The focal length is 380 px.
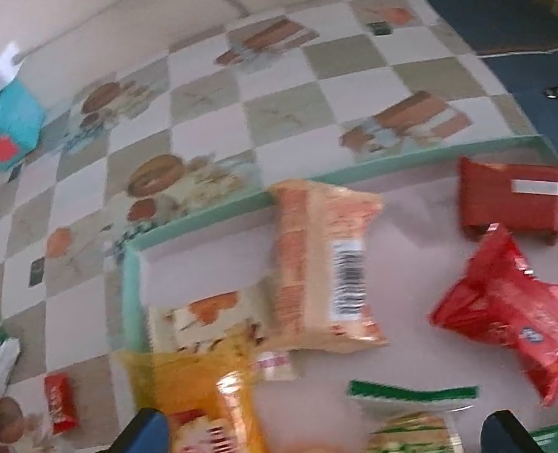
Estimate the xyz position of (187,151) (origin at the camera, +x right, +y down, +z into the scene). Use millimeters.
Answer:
(-74, -62, 292)

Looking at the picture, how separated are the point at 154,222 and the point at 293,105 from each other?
140mm

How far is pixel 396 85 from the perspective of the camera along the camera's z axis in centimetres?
28.3

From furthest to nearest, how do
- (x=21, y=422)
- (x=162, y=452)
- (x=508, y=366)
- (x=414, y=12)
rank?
(x=414, y=12) > (x=21, y=422) > (x=508, y=366) > (x=162, y=452)

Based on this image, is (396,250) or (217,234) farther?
(217,234)

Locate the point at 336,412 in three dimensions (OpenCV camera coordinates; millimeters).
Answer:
(29, 96, 176)

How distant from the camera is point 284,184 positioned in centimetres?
21.5

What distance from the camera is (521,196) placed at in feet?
0.59

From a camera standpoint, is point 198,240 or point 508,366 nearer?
point 508,366

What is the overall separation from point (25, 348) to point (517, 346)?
0.34 meters

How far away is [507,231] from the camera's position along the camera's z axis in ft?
0.59

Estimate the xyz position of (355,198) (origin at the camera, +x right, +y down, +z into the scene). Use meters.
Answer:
(0.041, -0.016, 0.201)

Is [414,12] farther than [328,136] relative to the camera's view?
Yes

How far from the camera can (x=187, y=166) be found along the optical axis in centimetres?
28.3

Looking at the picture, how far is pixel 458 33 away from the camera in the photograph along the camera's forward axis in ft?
1.03

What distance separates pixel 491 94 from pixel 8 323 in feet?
1.47

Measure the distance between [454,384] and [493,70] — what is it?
0.27 meters

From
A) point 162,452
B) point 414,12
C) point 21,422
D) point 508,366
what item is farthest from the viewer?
point 414,12

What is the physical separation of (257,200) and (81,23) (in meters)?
0.32

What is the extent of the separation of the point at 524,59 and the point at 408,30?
117 millimetres

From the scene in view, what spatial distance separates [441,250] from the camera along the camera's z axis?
0.21 m

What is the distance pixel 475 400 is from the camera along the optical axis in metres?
0.16

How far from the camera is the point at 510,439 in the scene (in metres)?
0.07
